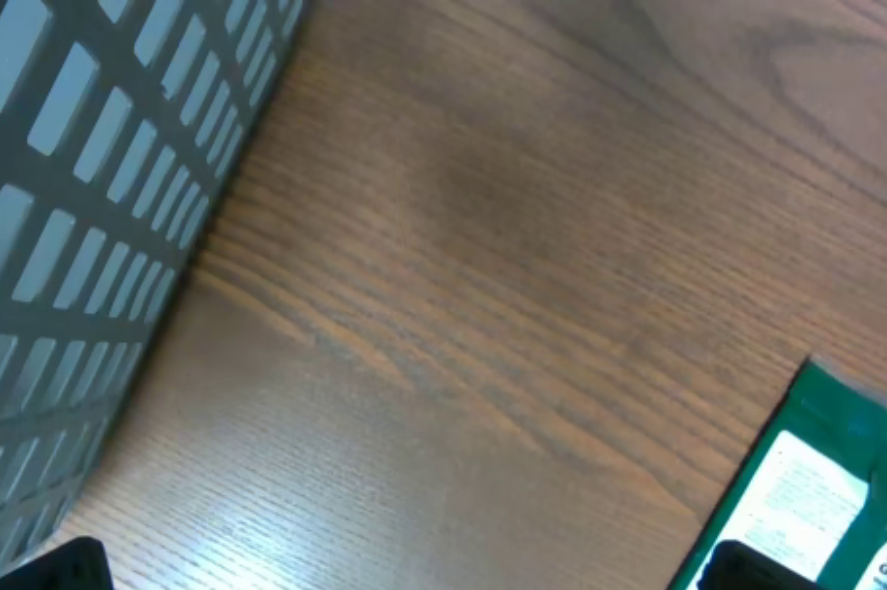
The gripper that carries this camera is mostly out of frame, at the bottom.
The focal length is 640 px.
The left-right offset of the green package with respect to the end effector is 240 millimeters to the right.
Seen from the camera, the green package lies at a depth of 322 millimeters.
